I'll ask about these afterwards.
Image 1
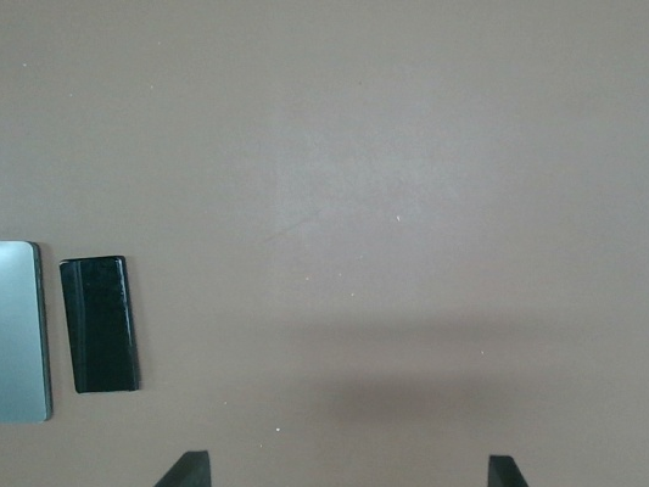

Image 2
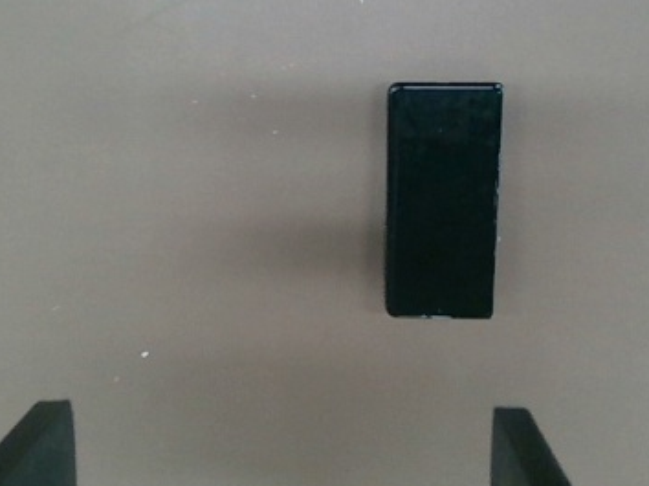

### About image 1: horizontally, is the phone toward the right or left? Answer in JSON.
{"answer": "left"}

